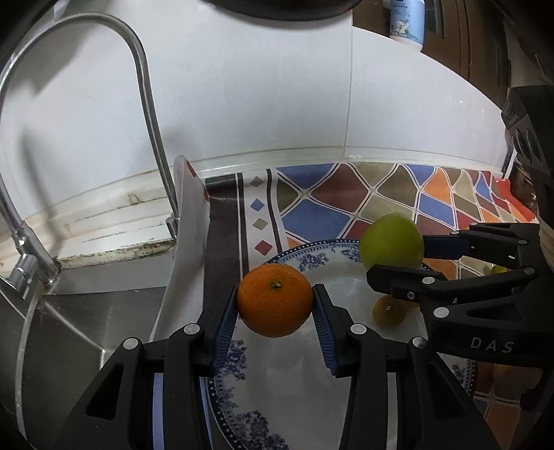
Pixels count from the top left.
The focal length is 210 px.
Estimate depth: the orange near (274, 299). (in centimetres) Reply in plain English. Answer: The camera is 9 cm from the orange near (274, 299).
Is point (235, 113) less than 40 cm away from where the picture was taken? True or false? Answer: true
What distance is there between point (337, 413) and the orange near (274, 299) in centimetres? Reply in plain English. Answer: I get 10 cm.
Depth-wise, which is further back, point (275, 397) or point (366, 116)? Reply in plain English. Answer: Point (366, 116) sits farther back.
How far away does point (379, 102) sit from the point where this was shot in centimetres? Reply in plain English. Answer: 24 cm or so.
